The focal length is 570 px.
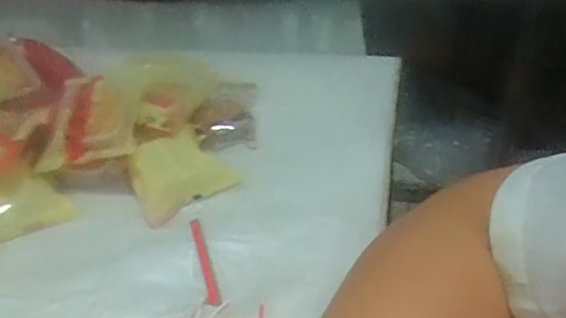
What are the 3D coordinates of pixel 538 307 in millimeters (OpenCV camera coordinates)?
(110, 64, 244)

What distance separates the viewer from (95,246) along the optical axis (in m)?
0.558

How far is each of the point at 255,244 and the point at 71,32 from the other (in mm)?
958

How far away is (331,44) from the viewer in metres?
1.340

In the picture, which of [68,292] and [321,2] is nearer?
[68,292]

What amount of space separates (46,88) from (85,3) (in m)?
0.675

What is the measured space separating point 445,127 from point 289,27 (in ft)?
1.489

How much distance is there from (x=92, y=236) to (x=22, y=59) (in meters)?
0.235

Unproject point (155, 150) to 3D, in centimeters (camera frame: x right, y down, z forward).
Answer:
(-13.6, -1.0, 60.4)

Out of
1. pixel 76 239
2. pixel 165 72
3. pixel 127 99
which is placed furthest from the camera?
pixel 165 72

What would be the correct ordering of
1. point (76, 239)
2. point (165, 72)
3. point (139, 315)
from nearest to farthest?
point (139, 315) → point (76, 239) → point (165, 72)

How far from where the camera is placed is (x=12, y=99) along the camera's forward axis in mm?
609

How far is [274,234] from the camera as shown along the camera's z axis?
1.844 feet

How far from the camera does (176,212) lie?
1.919ft

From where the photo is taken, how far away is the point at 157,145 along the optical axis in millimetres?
606

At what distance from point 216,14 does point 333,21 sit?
0.262 metres

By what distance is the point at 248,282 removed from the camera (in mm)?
523

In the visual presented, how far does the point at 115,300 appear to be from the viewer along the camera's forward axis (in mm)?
506

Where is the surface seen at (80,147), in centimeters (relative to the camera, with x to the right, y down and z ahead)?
(-21.3, -1.2, 59.6)

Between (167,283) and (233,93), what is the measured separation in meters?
0.280

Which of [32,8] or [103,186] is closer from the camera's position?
[103,186]

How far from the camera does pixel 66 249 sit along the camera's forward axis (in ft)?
1.816

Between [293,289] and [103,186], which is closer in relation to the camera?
[293,289]
